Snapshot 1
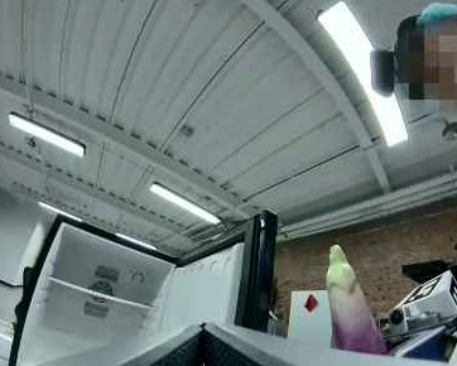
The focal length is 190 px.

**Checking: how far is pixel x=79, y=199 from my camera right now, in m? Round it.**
Its depth is about 3.8 m.

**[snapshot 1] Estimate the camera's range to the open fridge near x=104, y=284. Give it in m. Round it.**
It's roughly 0.5 m from the lens.

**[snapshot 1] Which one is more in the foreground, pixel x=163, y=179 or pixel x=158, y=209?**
Pixel x=163, y=179 is closer.

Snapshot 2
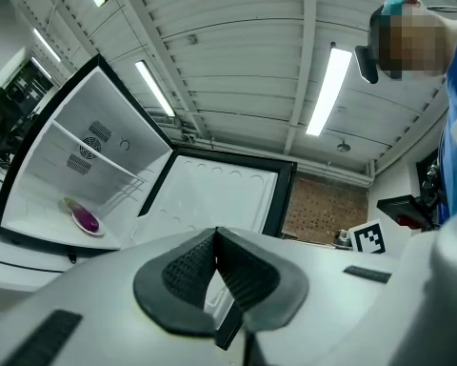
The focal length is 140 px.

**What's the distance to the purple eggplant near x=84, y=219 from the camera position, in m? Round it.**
0.3 m from the camera.

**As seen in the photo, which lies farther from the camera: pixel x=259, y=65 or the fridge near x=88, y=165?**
Pixel x=259, y=65 is deeper.

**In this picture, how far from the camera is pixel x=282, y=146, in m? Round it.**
Approximately 2.9 m.

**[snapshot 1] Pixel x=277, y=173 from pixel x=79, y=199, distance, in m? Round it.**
Roughly 4.5 m in a straight line.

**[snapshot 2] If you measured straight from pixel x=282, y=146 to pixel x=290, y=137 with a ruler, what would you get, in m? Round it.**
About 0.6 m.

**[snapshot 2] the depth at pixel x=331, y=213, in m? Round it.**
I'd say 2.6 m.

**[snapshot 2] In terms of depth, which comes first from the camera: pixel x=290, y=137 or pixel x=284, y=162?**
Pixel x=284, y=162 is nearer.

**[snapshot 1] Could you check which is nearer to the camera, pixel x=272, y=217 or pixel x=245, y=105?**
Should be pixel x=272, y=217.

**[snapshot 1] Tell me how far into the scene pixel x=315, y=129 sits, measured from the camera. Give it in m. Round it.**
It's about 2.0 m away.

